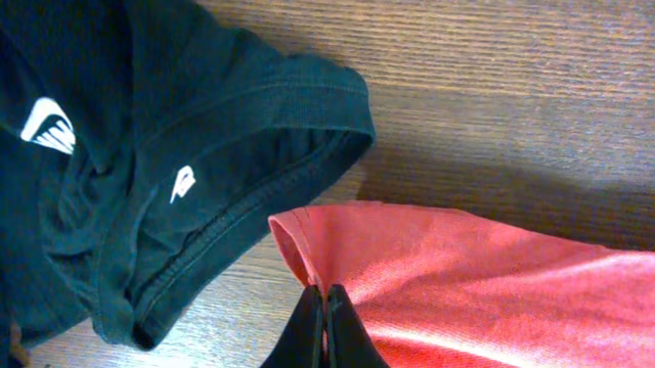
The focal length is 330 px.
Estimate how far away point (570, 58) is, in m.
0.146
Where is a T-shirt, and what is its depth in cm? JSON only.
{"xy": [478, 292], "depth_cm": 14.5}
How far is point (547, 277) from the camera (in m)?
0.146
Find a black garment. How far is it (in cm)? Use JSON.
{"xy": [221, 127], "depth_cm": 13.7}
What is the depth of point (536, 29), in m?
0.145
